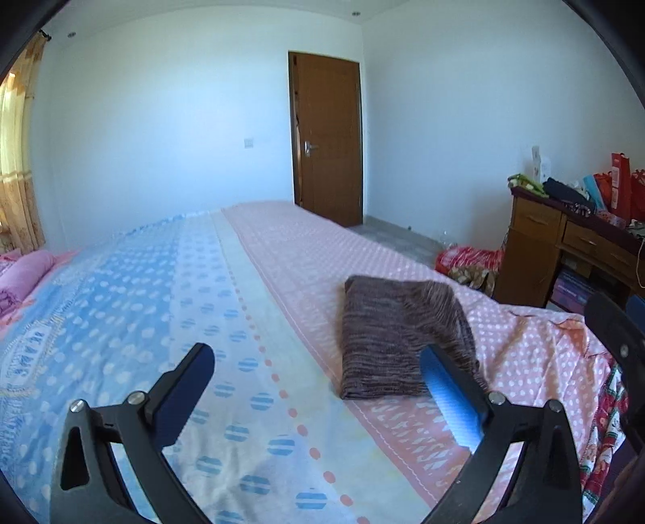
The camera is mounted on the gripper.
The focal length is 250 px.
Where in the image can you see the brown striped knit garment?
=> (398, 337)
I'd like the distance from the camera to the bed at pixel (140, 321). [millimetres]
=> 426 millimeters
I want to know how far pixel (356, 207) is from the camera. [millimetres]
=> 2881 millimeters
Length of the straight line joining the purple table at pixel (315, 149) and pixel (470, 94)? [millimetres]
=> I don't see any purple table in this image.
Give a pixel on a brown door, and its distance along the optical axis in millimetres.
=> (329, 141), 2380 millimeters
